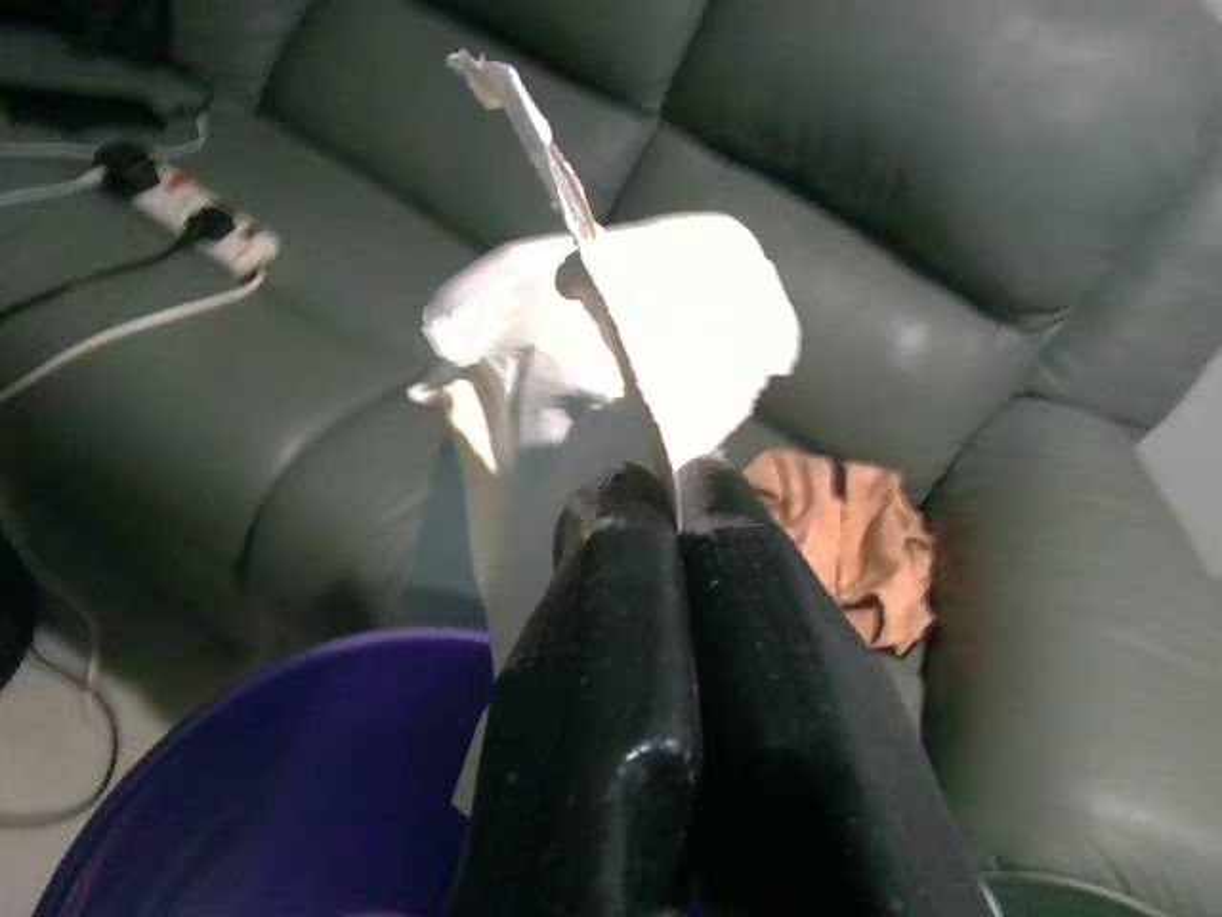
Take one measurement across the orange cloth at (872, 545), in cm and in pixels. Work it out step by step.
Physical size ≈ 20.7 cm
Opposite edges: (804, 452), (932, 625)
Size in pixels = sqrt((932 - 804)^2 + (625 - 452)^2) = 215 px
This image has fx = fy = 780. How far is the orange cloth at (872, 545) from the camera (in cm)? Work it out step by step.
Depth = focal length * physical size / size in pixels = 780 * 20.7 / 215 = 75.1 cm
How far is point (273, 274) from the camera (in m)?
0.77
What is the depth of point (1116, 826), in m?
0.47
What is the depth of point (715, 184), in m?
0.90
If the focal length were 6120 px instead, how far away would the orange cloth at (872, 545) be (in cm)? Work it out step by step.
Depth = focal length * physical size / size in pixels = 6120 * 20.7 / 215 = 589.2 cm
